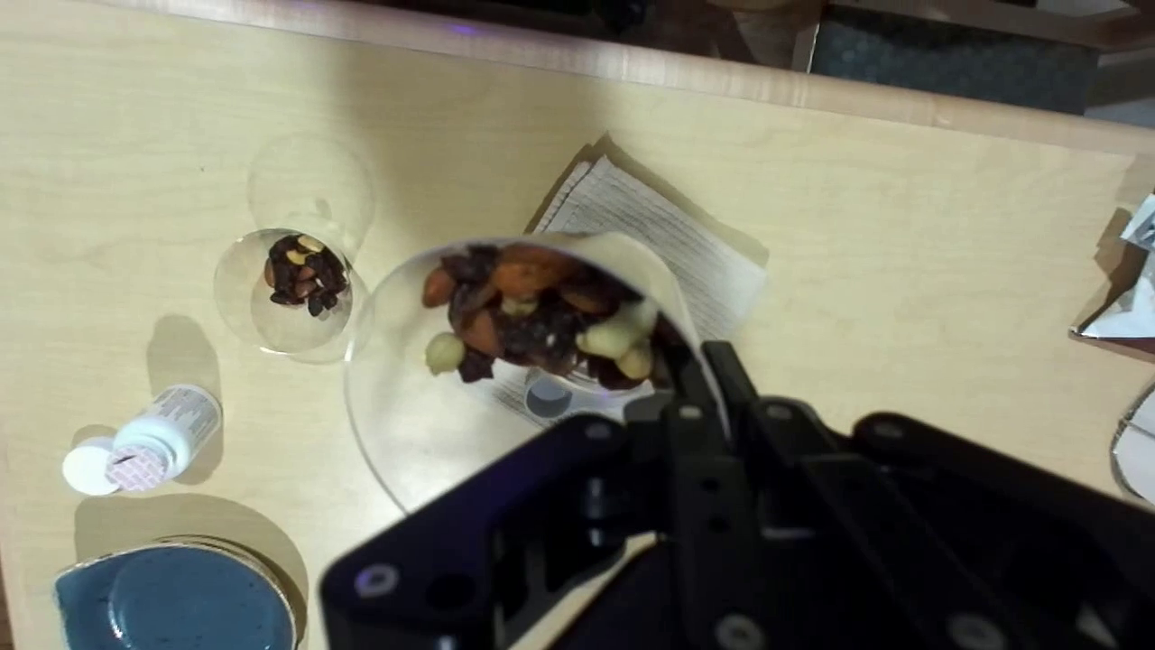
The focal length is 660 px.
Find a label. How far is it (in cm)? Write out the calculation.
Location: (186, 404)
Endpoints: (160, 393), (212, 433)
Span in pixels = √((212 − 160)² + (433 − 393)²) = 66 px
True span ≈ 4.7 cm
Depth = focal length × true span / span in pixels = 660 × 4.7 / 66 = 47.0 cm
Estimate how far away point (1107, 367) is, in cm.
62.8
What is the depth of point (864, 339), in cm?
58.8
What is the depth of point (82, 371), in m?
0.51
